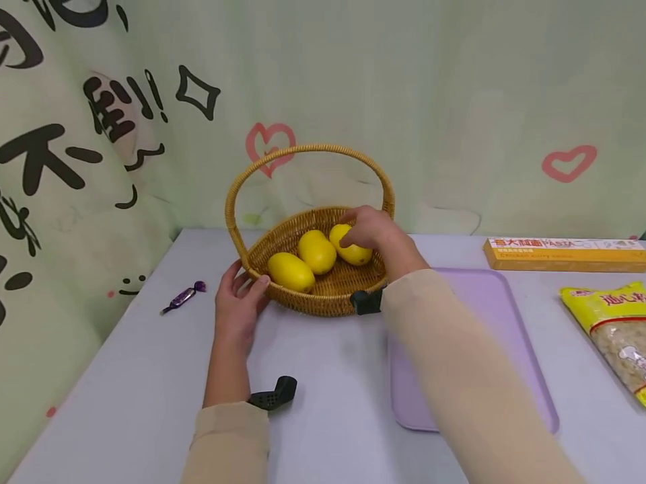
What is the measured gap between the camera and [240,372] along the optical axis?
0.45m

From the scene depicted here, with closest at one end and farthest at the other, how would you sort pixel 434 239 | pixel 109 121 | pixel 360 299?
pixel 360 299, pixel 109 121, pixel 434 239

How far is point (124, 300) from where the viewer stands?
0.65 metres

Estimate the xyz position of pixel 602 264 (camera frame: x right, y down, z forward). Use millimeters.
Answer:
(515, 45, 576)

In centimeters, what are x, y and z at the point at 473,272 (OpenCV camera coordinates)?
(28.1, 6.3, 59.6)

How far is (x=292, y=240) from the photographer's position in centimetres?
67.1

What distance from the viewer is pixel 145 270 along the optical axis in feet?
2.13

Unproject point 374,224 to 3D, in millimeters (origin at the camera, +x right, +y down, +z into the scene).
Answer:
(69, -26, 440)

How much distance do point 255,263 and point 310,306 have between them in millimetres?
147

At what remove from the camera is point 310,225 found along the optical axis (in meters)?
0.68

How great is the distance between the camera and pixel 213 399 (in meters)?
0.41

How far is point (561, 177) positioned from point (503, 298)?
10.54 inches

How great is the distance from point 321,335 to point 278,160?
0.36 metres

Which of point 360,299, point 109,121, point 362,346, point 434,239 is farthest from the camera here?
point 434,239

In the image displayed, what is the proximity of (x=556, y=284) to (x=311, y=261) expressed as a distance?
44.7 centimetres

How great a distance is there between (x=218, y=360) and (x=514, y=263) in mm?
537

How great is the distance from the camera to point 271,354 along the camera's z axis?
0.51m

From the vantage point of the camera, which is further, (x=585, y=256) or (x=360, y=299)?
(x=585, y=256)

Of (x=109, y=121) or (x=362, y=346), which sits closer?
(x=362, y=346)

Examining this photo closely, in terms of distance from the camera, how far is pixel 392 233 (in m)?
0.41

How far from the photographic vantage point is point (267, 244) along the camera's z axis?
24.64 inches

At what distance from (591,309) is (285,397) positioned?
48.5 centimetres

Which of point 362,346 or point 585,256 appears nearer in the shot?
point 362,346
